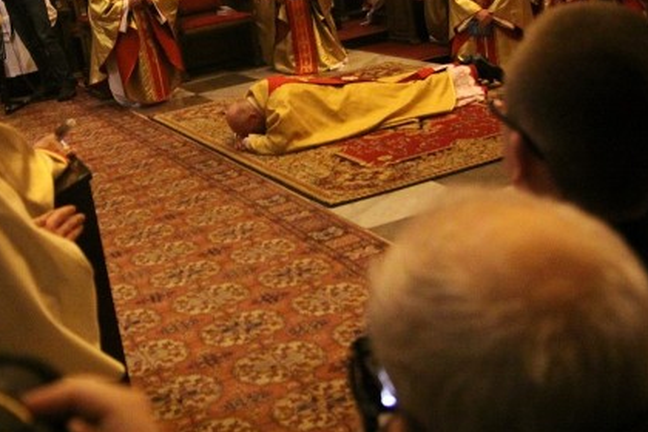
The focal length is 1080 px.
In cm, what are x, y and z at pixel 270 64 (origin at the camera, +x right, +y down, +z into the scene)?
(-53, -152, 1075)

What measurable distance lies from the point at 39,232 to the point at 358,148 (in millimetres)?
4739

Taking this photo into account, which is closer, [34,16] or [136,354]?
[136,354]

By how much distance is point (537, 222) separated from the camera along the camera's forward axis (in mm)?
874

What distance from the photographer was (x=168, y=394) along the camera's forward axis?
3.78 meters

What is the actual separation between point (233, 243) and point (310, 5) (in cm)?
532

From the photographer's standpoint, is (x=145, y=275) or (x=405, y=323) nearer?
(x=405, y=323)

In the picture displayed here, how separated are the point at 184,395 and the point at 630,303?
302cm

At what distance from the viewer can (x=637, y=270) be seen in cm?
90

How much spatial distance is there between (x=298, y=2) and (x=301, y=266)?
226 inches

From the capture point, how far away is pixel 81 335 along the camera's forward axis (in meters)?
2.28

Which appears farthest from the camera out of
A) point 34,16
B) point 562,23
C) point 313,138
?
point 34,16

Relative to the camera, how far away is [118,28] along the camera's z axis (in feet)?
31.6

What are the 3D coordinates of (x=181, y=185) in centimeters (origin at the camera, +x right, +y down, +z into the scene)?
(-87, -18, 658)

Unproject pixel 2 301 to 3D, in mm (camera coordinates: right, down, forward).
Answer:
(-630, 168, 2097)

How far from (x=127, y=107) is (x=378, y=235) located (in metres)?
5.19

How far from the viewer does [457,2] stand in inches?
349

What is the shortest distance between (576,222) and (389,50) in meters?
10.2

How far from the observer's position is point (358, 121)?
7171 millimetres

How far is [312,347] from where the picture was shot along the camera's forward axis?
13.1 feet

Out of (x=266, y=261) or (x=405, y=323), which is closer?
(x=405, y=323)

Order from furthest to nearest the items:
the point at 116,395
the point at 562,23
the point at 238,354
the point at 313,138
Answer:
the point at 313,138 > the point at 238,354 > the point at 562,23 > the point at 116,395

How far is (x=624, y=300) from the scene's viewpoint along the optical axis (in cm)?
86
